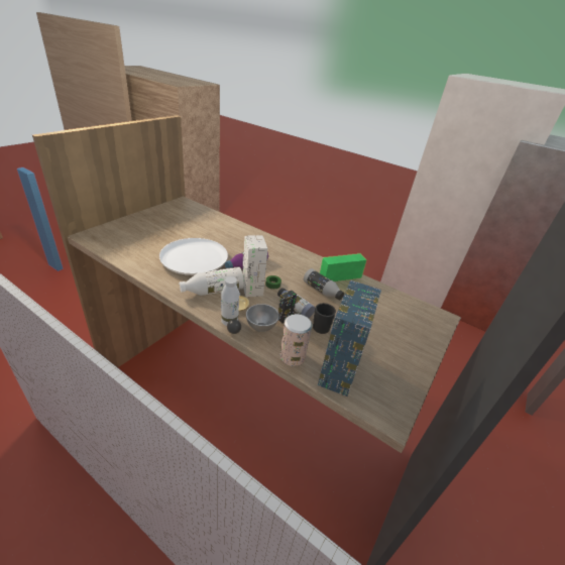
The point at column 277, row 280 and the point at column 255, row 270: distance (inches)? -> 5.4 inches.
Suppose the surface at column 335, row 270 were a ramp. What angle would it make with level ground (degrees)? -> 90 degrees.
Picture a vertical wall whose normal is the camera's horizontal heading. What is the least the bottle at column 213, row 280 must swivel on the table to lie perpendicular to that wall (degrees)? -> 63 degrees.
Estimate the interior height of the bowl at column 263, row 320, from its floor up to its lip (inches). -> 1.8 inches.
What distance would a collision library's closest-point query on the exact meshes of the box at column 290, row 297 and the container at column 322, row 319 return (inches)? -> 2.3 inches.
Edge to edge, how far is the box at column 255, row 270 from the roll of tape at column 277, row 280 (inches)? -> 0.7 inches.
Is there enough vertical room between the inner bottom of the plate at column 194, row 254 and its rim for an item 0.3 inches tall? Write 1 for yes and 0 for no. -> 1
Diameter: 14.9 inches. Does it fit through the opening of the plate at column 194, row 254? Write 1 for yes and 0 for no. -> 0
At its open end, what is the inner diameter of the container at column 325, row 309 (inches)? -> 2.0 inches.
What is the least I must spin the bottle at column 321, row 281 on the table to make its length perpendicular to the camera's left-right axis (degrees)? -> 49 degrees.
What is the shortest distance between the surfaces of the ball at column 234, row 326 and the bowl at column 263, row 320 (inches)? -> 0.7 inches.
